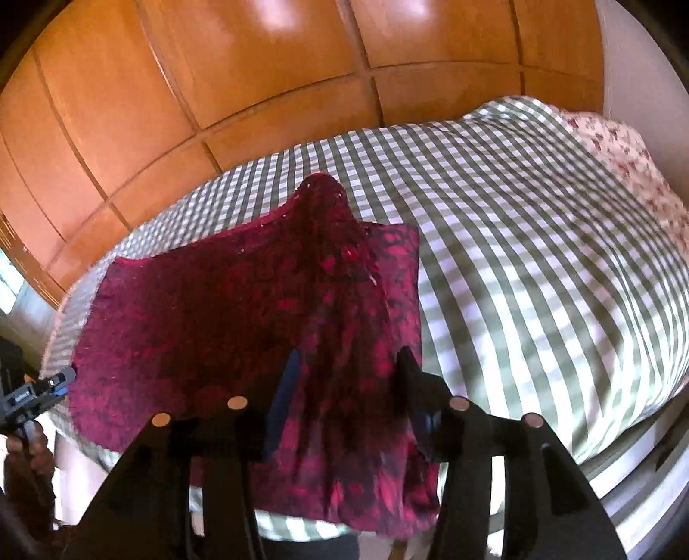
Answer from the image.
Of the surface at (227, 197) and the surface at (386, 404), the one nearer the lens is the surface at (386, 404).
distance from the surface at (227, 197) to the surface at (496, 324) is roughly 49.2 cm
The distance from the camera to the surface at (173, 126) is 44.0 cm.
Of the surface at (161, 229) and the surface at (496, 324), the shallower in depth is the surface at (496, 324).
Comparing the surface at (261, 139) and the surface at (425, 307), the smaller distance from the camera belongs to the surface at (425, 307).
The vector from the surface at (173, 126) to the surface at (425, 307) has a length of 64.6 cm.
